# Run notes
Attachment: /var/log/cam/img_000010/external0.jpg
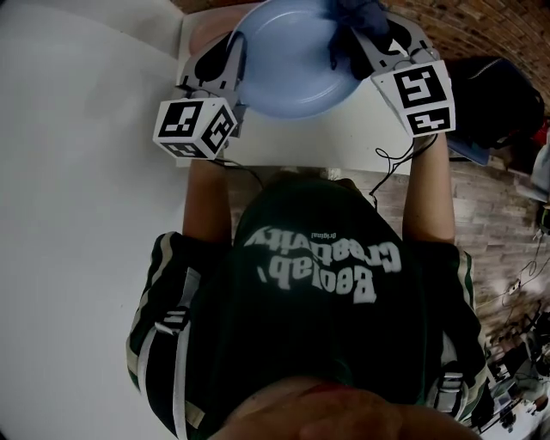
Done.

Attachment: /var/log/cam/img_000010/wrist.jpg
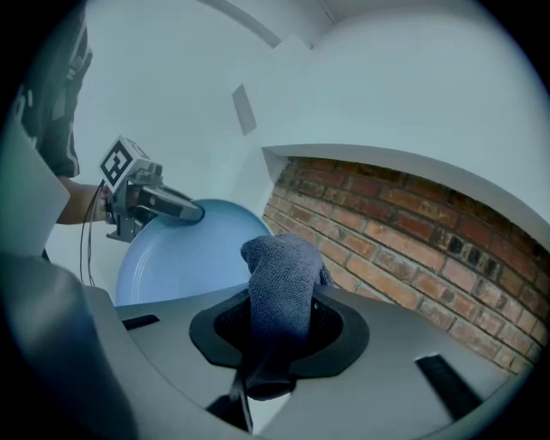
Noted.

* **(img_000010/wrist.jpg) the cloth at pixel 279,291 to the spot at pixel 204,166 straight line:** 670 mm
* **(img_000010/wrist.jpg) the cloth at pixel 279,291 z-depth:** 69 mm
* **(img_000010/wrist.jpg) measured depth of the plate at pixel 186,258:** 179 mm
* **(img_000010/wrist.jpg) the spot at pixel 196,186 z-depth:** 572 mm
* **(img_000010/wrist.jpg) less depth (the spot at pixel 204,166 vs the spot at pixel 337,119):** the spot at pixel 337,119
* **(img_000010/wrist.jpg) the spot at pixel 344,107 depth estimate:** 283 mm
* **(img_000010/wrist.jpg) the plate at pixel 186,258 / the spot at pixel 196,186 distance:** 512 mm
